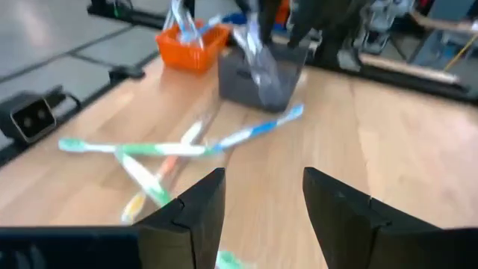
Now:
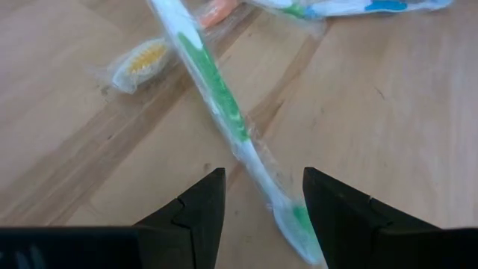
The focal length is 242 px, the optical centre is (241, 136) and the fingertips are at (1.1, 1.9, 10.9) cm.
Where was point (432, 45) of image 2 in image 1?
[298, 139]
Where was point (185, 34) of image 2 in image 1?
[152, 187]
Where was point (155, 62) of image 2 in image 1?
[140, 205]
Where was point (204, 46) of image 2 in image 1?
[162, 189]
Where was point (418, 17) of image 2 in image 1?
[287, 126]
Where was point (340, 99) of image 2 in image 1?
[245, 189]
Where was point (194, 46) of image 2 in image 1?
[157, 192]
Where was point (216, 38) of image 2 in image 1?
[170, 180]
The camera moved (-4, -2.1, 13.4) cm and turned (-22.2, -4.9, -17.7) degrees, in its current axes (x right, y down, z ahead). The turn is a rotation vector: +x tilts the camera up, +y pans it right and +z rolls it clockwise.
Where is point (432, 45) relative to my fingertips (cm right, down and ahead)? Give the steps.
Match in image 1: (298, 139)
Lens distortion: small
Corrected for the turn = (298, 139) rotated by (22.2, 4.9, 17.7) degrees = (336, 64)
Parallax in x = 336 - 432 = -96 px
Pixels from centre = 336 - 241 = 95 px
Depth = (focal length * move right - pixels from centre * move ahead) / parallax = (242 * (-4) - 95 * 13.4) / (-96) = (-968 - 1273) / (-96) = -2241 / (-96) = 23.3 cm
Right of the camera: about 18.7 cm
Down from the camera: about -8.9 cm
From the fingertips = (right, down, depth) - fingertips = (18.7, -8.9, 23.3) - (1.1, 1.9, 10.9) = (17.6, -10.8, 12.4) cm
Between the fingers? no
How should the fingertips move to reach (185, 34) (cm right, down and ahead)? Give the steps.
Match in image 1: (152, 187)
Lens distortion: small
Corrected for the turn = (152, 187) rotated by (22.2, 4.9, 17.7) degrees = (177, 67)
Parallax in y = 67 - 34 = 33 px
Pixels from centre = 67 - 136 = -69 px
Depth = (focal length * move down - pixels from centre * move ahead) / parallax = (242 * (-2.1) - (-69) * 13.4) / 33 = (-508.2 - (-924.6)) / 33 = 416.4 / 33 = 12.6 cm
Right of the camera = (x - centre x) * depth / focal length = (185 - 241) * 12.6 / 242 = -2.9 cm
Down from the camera = (y - centre y) * depth / focal length = (34 - 136) * 12.6 / 242 = -5.3 cm
From the fingertips = (right, down, depth) - fingertips = (-2.9, -5.3, 12.6) - (1.1, 1.9, 10.9) = (-4.0, -7.2, 1.7) cm
Between the fingers? no
